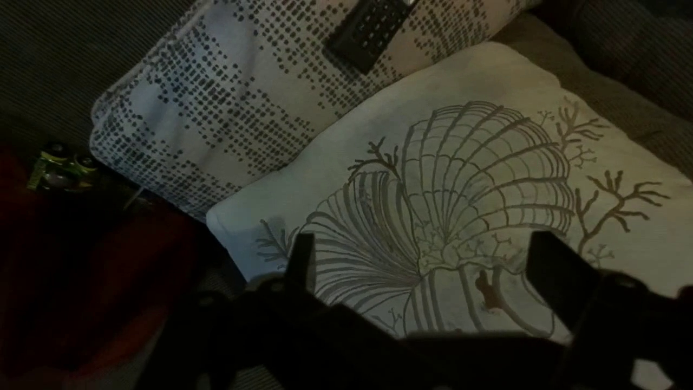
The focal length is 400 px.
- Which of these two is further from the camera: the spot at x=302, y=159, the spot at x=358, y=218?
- The spot at x=302, y=159
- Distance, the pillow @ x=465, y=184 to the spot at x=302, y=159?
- 19.6 cm
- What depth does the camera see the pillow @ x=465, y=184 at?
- 36.4 cm
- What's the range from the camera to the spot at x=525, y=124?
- 37.6 cm
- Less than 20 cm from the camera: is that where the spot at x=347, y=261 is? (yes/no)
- No
